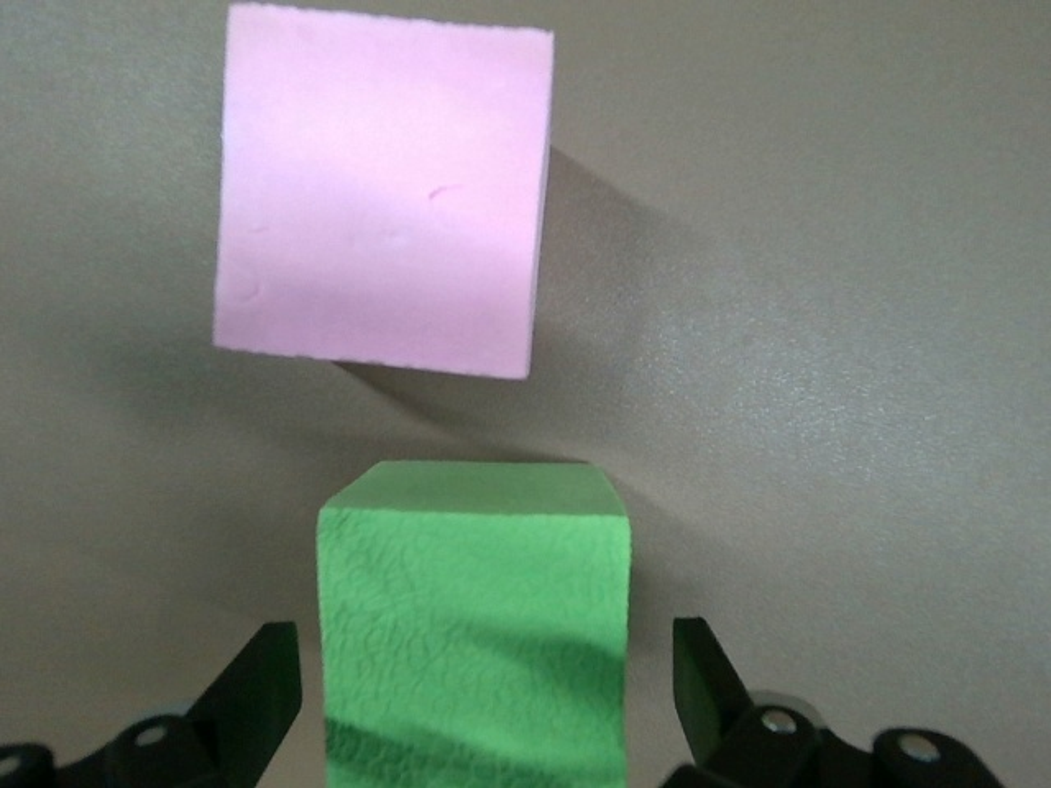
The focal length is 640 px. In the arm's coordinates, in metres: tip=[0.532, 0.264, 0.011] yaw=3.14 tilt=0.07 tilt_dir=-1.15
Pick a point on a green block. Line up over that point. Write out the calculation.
Green block: at (478, 632)
Where the gripper would land: (487, 627)
Offset right in the image ≈ 0.002 m
Offset up in the image ≈ 0.018 m
Image right, in the arm's axes = (cos(yaw), sin(yaw)) = (cos(3.14), sin(3.14)) = (-1.000, 0.002)
Image up, in the arm's axes = (-sin(yaw), cos(yaw)) = (-0.002, -1.000)
Move = offset right × image right + offset up × image up = 0.002 × (-1.000, 0.002) + 0.018 × (-0.002, -1.000) = (-0.002, -0.018) m
Target = tip + move = (0.532, 0.264) + (-0.002, -0.018) = (0.530, 0.246) m
Distance to move = √((-0.002)² + (-0.018)²) = 0.018 m
Lined up before the move (within 0.02 m)? 0.018 < 0.02, so yes
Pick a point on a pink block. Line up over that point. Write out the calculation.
Pink block: at (388, 206)
Where the gripper would land: (487, 627)
Offset right in the image ≈ -0.013 m
Offset up in the image ≈ 0.097 m
Image right, in the arm's axes = (cos(yaw), sin(yaw)) = (cos(3.14), sin(3.14)) = (-1.000, 0.002)
Image up, in the arm's axes = (-sin(yaw), cos(yaw)) = (-0.002, -1.000)
Move = offset right × image right + offset up × image up = -0.013 × (-1.000, 0.002) + 0.097 × (-0.002, -1.000) = (0.013, -0.097) m
Target = tip + move = (0.532, 0.264) + (0.013, -0.097) = (0.545, 0.167) m
Distance to move = √(0.013² + (-0.097)²) = 0.098 m
Lined up before the move (within 0.02 m)? 0.098 ≥ 0.02, so no
